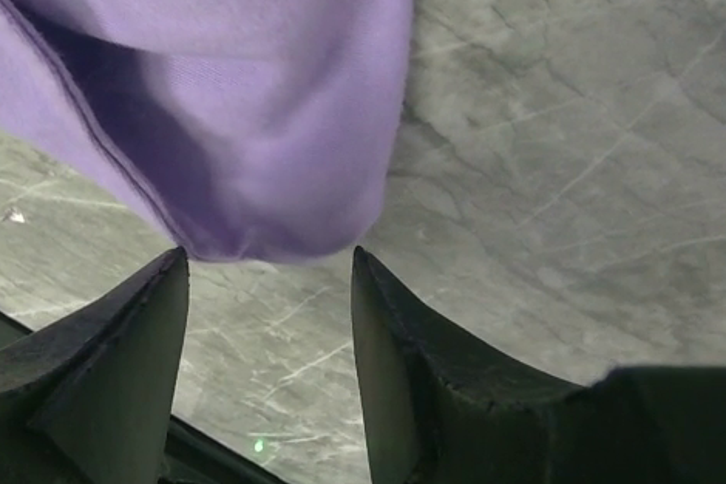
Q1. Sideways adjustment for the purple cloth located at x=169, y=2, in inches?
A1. Left: 0.6 inches.

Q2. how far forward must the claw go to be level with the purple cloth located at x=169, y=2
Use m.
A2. Around 0.005 meters.

